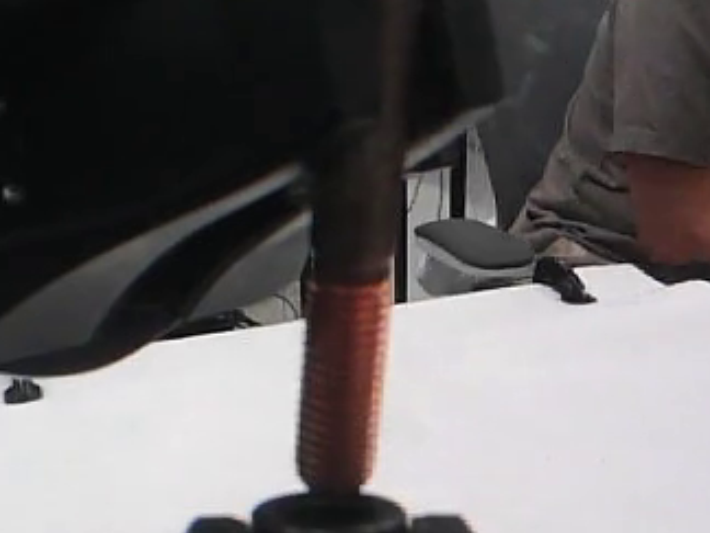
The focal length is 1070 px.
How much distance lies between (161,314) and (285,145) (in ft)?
0.20

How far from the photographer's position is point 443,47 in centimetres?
11.6

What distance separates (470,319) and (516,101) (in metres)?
0.39

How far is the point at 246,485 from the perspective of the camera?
1.817ft

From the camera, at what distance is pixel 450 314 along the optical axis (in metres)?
0.79

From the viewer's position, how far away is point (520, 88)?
1.10 m

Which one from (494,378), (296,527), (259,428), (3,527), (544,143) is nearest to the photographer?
(296,527)

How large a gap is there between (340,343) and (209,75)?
0.110 ft

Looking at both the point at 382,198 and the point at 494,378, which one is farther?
the point at 494,378

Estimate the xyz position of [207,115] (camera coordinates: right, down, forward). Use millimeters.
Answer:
(-17, -17, 122)

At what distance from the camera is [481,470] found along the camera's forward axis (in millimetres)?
569

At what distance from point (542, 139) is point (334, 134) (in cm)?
103.2

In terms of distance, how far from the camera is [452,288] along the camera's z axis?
89.4cm

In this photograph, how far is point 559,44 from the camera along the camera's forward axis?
111.0cm

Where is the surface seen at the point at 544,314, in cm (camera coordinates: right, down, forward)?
(14.0, 3.6, 79.3)

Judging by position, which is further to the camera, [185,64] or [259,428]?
[259,428]

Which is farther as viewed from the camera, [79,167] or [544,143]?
[544,143]

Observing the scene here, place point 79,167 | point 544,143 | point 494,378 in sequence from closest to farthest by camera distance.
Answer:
point 79,167
point 494,378
point 544,143

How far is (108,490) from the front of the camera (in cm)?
54.9

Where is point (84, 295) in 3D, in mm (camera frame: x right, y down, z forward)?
(-37, 4, 146)

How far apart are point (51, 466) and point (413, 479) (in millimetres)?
195

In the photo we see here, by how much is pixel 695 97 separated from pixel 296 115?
0.88 m

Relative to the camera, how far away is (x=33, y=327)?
15.0 centimetres
